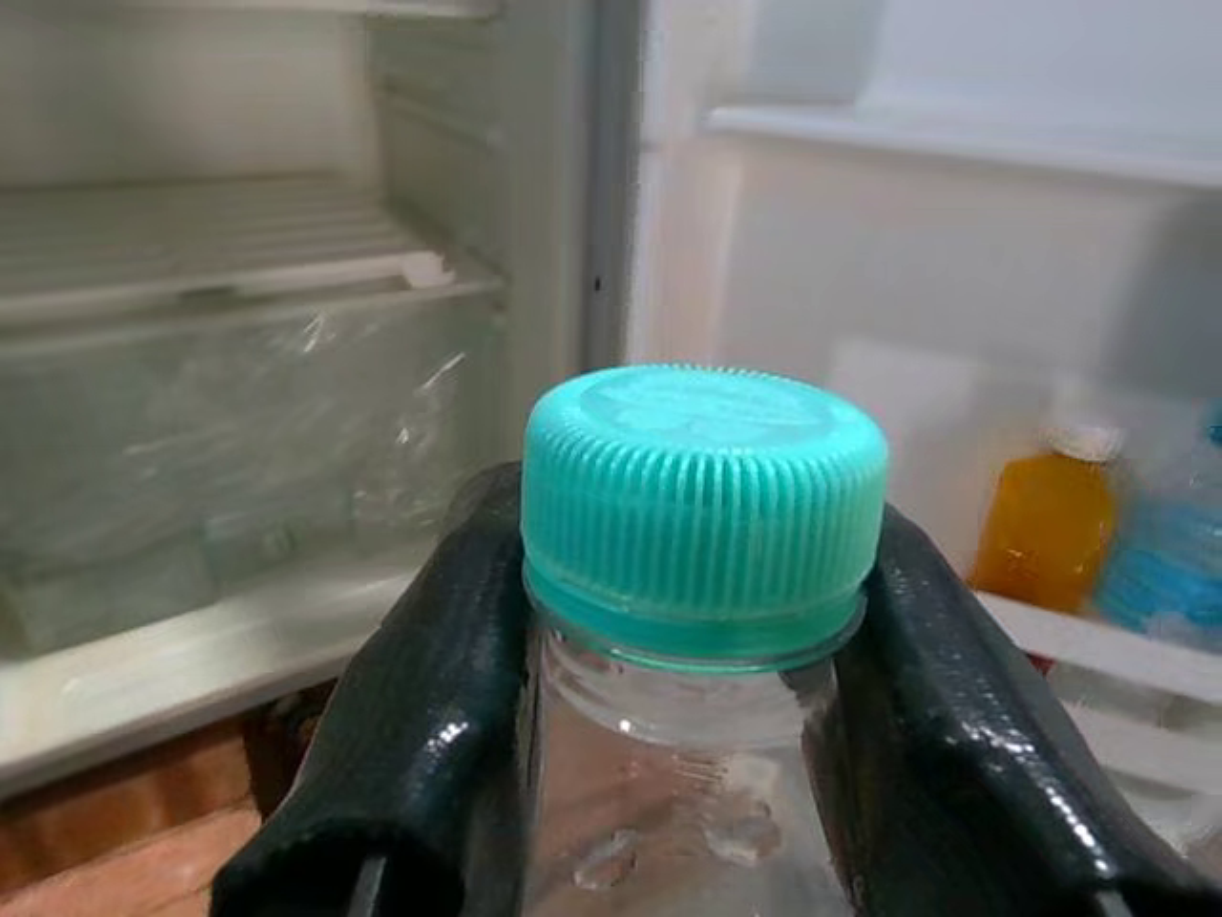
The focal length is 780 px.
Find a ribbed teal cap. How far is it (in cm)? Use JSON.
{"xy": [701, 505], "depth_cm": 5.8}
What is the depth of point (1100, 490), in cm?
35.8
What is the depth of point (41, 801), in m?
0.477
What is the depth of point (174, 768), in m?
0.516
